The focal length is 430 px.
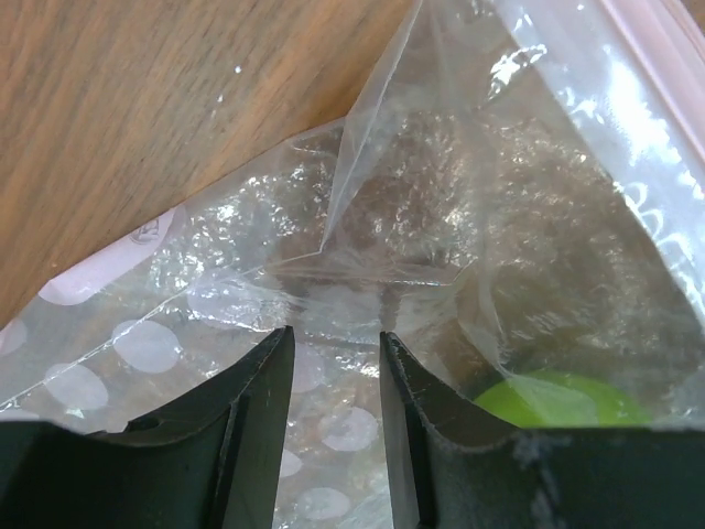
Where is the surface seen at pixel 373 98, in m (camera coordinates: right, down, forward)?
(0.004, -0.049, 0.123)

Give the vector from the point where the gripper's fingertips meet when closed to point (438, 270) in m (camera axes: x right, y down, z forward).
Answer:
(0.036, -0.024, 0.002)

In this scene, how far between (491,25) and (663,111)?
5.8cm

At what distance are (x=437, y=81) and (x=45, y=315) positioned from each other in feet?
0.532

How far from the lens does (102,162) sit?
132 mm

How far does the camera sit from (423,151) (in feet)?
0.428

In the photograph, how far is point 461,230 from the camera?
5.64 inches

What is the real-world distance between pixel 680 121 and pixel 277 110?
0.119 metres

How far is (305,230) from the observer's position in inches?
5.65

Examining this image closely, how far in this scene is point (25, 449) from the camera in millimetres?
32

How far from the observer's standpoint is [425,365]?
170 millimetres

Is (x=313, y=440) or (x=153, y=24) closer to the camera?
(x=153, y=24)

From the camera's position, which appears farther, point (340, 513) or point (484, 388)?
point (340, 513)

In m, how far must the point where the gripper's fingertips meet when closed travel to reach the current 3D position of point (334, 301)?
0.015

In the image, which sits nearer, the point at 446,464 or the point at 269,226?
the point at 446,464

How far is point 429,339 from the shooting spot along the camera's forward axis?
0.544 ft

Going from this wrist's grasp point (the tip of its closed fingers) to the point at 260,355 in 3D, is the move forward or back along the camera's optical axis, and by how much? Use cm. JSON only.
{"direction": "back", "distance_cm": 3.4}

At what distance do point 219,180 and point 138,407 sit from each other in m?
0.112

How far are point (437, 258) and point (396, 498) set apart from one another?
3.15 inches

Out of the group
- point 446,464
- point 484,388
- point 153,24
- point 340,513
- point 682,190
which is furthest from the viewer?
point 340,513

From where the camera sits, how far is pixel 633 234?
5.67 inches

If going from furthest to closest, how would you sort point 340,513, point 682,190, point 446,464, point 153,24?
point 340,513, point 682,190, point 153,24, point 446,464

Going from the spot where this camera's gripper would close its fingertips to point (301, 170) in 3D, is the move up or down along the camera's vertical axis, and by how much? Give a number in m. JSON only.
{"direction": "up", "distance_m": 0.055}

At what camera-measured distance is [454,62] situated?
118mm

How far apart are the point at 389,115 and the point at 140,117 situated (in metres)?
0.074

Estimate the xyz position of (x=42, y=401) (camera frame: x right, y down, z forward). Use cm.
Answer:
(-13.5, 5.7, 18.1)

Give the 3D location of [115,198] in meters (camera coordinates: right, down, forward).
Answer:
(-0.079, -0.022, 0.138)
